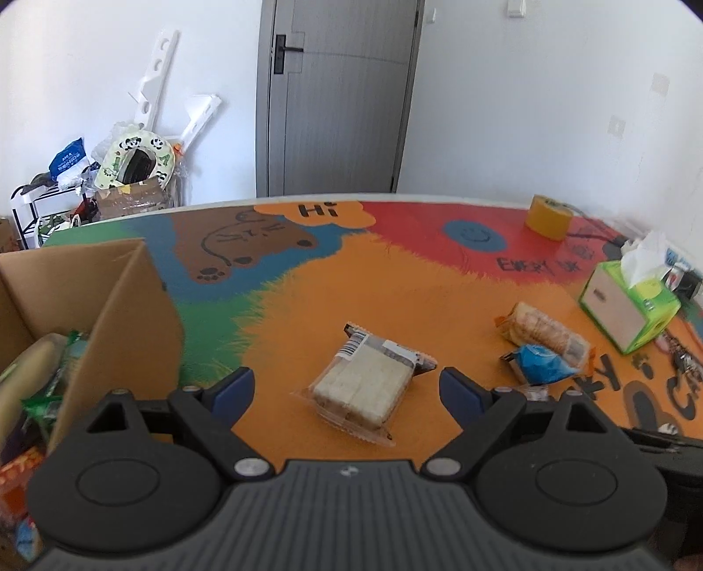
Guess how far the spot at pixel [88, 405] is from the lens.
approx. 0.084 m
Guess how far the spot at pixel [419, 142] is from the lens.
approx. 1.602 m
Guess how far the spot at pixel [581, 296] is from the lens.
approx. 0.317 m
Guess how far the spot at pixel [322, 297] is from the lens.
approx. 0.292 m
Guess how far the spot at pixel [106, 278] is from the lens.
approx. 0.158 m
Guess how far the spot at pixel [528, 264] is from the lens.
approx. 0.381 m
